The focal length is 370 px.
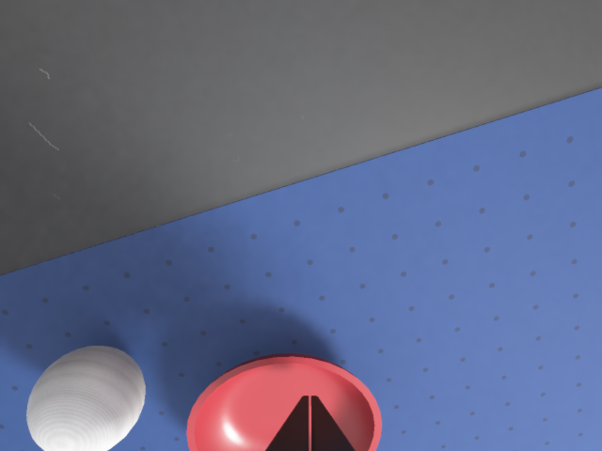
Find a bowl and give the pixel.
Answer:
[272, 399]

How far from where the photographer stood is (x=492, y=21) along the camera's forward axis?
119 millimetres

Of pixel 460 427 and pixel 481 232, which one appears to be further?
pixel 460 427

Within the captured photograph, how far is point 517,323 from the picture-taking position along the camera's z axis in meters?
0.161

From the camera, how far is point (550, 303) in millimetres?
158

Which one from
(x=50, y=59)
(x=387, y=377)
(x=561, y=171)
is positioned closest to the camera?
(x=50, y=59)

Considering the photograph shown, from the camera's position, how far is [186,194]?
0.133m

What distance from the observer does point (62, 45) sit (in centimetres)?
11.5

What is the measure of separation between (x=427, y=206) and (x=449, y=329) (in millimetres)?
58

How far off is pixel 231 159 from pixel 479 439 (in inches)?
7.13

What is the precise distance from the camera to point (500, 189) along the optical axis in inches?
5.46

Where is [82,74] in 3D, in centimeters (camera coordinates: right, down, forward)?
(-6.9, -4.8, 11.8)

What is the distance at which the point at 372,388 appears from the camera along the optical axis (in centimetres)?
17.0

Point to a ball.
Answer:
(86, 400)

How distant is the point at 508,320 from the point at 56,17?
0.200m

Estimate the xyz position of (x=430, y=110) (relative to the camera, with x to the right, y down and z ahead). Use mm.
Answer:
(45, -40, 128)

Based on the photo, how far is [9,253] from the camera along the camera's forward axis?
0.452 ft

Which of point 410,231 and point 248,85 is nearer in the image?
point 248,85

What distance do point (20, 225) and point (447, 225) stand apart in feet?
0.519
